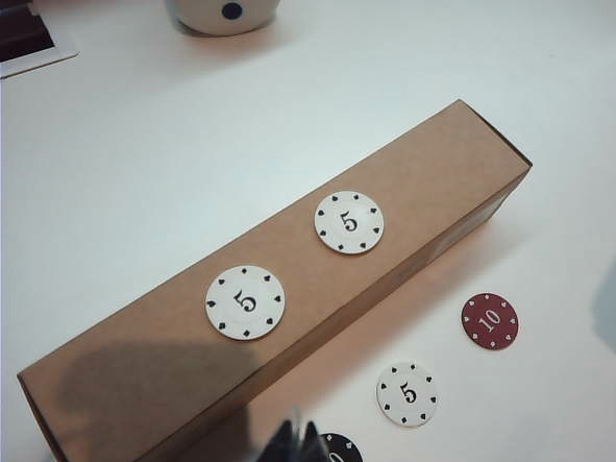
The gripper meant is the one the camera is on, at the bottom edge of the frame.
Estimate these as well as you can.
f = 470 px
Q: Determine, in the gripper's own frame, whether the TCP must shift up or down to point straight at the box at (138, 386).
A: down
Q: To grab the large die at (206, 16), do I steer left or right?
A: left
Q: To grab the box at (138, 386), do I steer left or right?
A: left
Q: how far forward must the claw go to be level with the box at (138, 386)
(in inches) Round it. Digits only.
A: 4
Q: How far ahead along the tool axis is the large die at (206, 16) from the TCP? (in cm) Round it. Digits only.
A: 34
